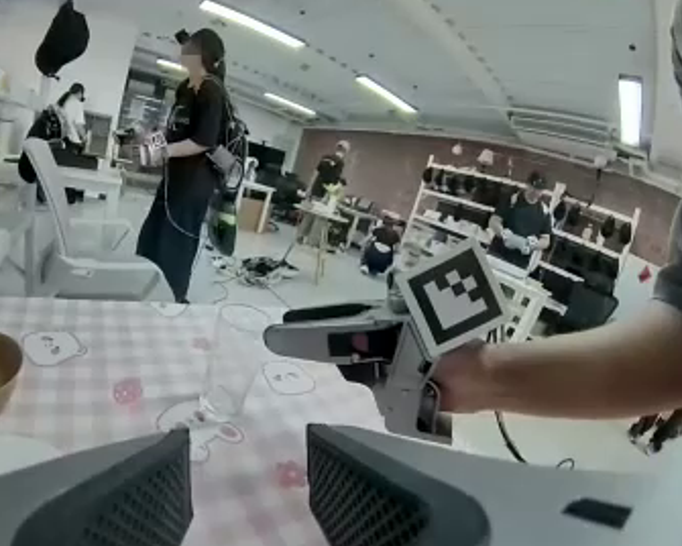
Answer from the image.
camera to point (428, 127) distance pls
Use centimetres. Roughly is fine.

About 507cm.

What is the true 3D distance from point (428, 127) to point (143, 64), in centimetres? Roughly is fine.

About 488cm.

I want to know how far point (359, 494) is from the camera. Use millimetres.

About 79mm.

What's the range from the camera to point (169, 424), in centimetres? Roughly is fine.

About 27cm.

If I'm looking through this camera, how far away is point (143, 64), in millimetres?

About 3781mm.

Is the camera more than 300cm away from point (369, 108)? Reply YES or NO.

YES.

